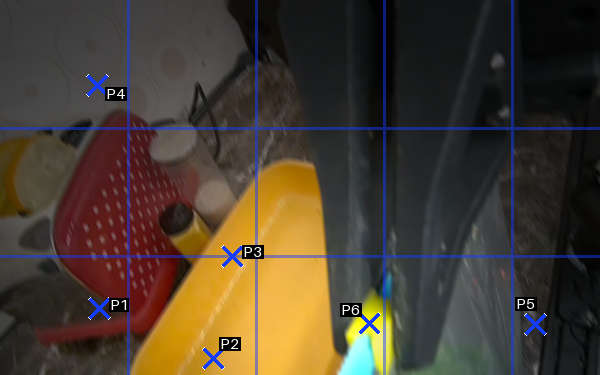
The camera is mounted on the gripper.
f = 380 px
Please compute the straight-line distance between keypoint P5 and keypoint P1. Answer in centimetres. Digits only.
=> 55.7
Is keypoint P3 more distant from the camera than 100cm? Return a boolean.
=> false
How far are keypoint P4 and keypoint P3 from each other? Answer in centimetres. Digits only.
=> 37.9
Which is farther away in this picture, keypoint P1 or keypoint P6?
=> keypoint P1
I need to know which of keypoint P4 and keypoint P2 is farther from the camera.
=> keypoint P4
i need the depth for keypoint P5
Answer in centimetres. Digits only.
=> 43.1
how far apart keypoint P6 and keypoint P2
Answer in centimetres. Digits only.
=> 50.1
